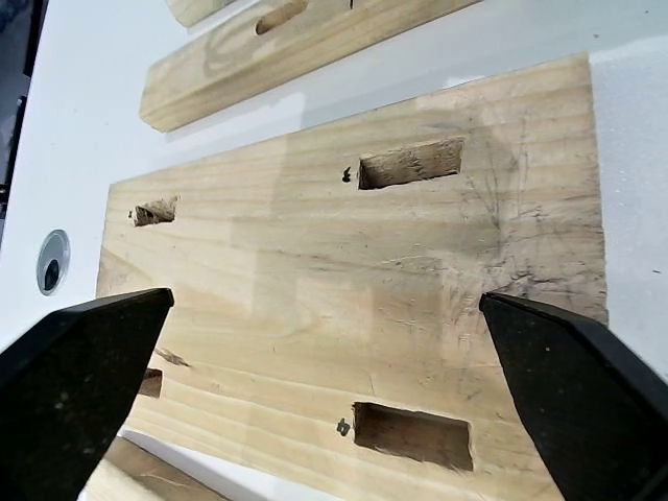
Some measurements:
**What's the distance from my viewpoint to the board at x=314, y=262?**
roughly 12.0 centimetres

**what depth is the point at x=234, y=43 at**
roughly 16.3 centimetres

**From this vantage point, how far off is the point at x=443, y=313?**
roughly 9.9 centimetres

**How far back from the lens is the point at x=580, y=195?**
roughly 8.7 centimetres

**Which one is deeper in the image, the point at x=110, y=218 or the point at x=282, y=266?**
the point at x=110, y=218

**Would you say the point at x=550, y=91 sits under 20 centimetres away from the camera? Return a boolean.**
true

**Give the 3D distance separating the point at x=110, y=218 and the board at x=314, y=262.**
roughly 14.5 centimetres

